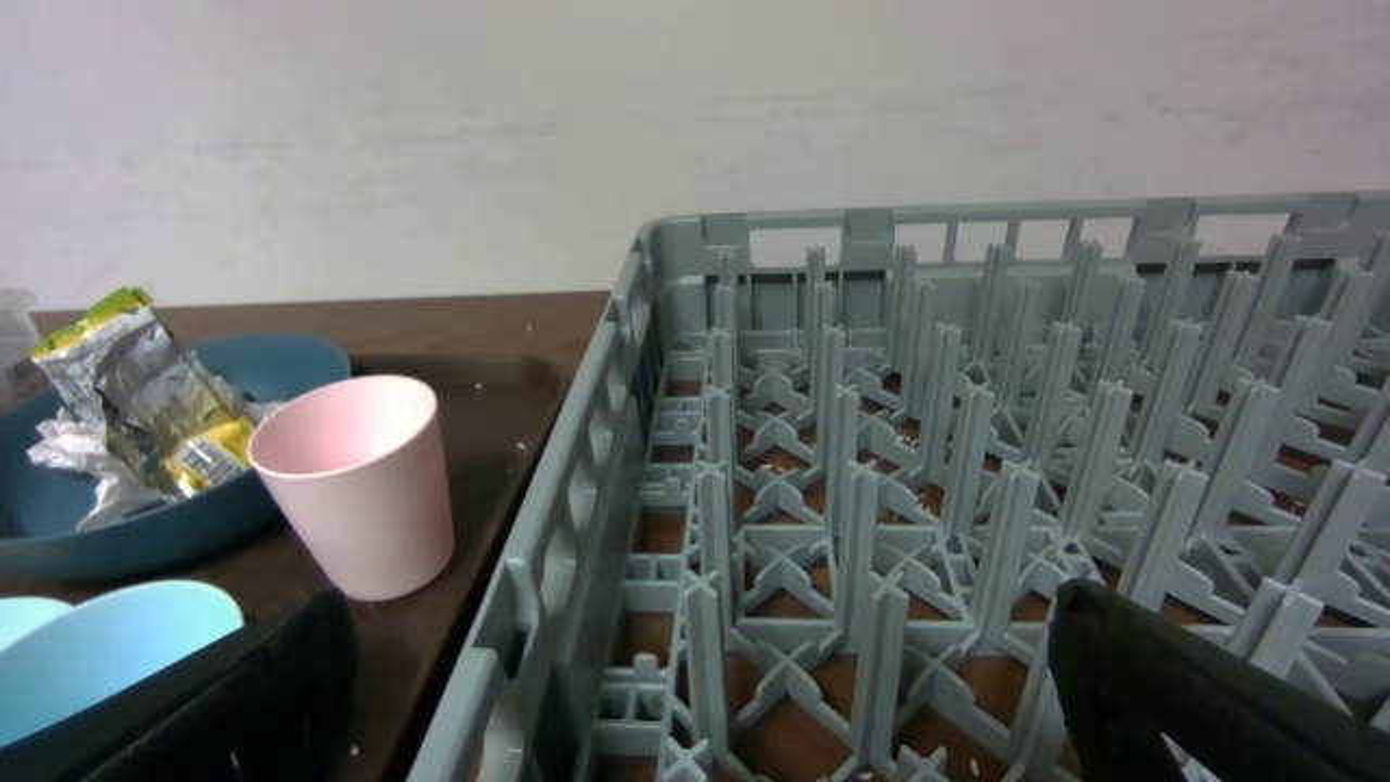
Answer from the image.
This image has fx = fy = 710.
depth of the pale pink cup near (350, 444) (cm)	33
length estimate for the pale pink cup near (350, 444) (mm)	101
